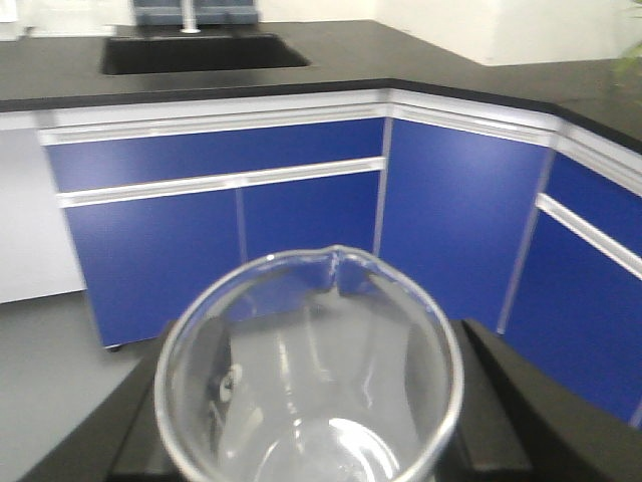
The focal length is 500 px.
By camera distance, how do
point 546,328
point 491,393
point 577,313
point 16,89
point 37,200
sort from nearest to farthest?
1. point 491,393
2. point 16,89
3. point 577,313
4. point 546,328
5. point 37,200

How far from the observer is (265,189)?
1236 millimetres

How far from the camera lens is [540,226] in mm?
1173

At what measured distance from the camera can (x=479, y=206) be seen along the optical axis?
1232 mm

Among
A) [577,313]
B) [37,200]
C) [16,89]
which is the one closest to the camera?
[16,89]

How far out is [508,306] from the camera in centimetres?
133.0

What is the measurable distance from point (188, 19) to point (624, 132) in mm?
1221

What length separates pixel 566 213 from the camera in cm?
108.8

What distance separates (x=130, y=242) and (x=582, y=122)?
1018 mm

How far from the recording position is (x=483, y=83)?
114.0 cm

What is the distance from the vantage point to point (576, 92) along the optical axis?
109.7 centimetres

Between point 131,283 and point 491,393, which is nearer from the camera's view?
point 491,393

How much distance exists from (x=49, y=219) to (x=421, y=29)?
4.084 ft

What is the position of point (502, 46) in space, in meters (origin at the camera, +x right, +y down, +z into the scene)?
(0.467, -0.454, 1.264)

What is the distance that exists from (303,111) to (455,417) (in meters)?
1.127

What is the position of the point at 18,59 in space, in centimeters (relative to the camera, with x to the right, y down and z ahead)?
(-72.0, -40.1, 120.7)

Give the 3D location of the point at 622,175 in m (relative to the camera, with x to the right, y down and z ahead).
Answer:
(0.571, -0.095, 0.936)

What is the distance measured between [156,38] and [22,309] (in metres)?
0.926

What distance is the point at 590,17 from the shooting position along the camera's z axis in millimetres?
1313

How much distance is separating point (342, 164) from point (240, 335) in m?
1.172

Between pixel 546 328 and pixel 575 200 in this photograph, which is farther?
pixel 546 328

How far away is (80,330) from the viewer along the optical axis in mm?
1478

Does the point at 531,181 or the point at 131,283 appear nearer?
the point at 531,181
